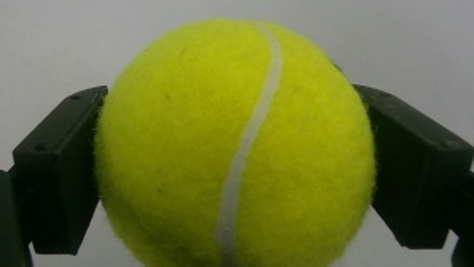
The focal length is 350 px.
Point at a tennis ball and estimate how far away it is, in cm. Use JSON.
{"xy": [236, 162], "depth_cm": 6.5}
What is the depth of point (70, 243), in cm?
7.7
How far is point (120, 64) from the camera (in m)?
0.195
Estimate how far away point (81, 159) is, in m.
0.082
